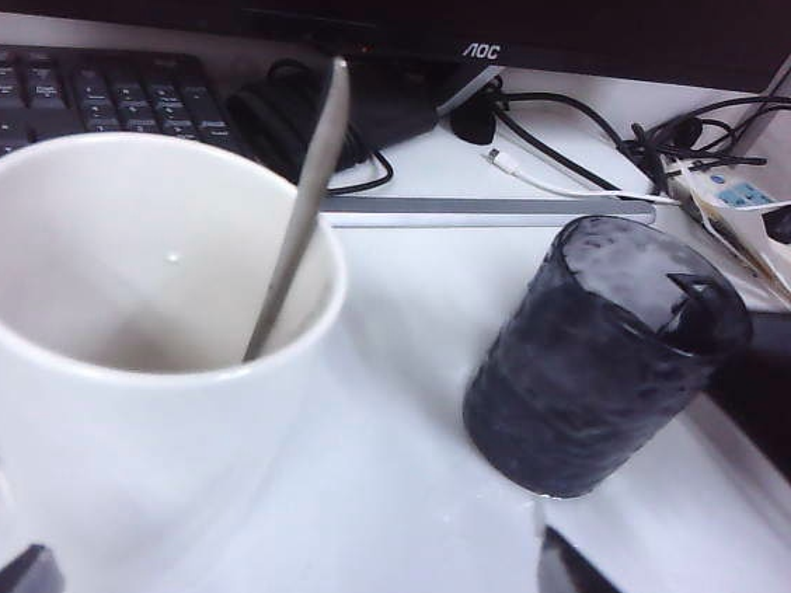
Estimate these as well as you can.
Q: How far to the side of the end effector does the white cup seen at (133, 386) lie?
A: 3.0 cm to the left
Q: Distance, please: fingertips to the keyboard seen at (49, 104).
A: approximately 31.2 cm
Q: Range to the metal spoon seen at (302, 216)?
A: approximately 16.1 cm
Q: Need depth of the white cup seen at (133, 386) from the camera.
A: approximately 11.4 cm
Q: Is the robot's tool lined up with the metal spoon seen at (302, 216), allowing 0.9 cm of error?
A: no
